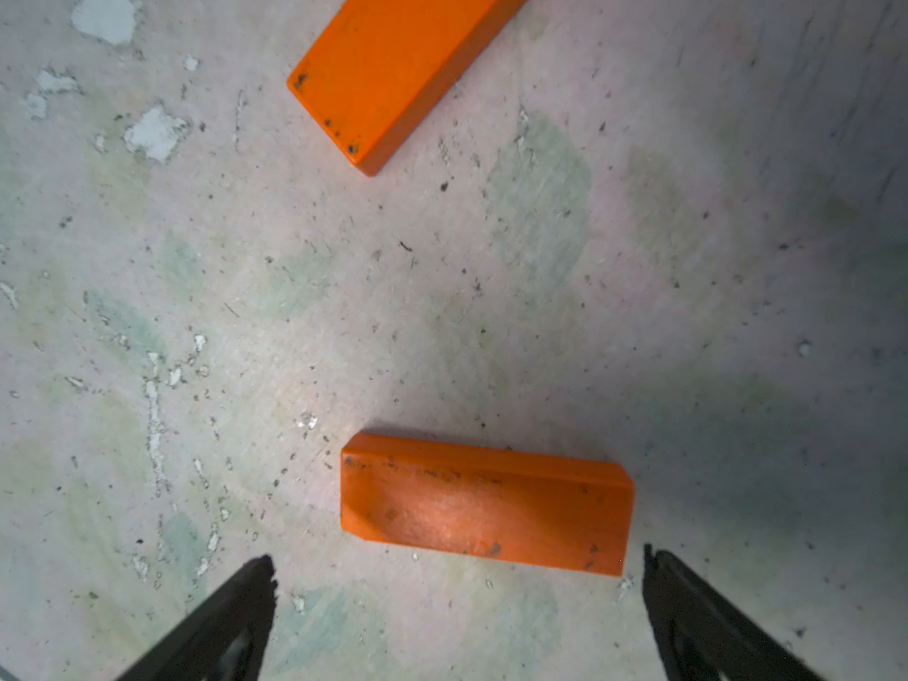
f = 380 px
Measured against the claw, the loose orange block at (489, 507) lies right.
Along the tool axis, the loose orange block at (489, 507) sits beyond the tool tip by 22 mm.
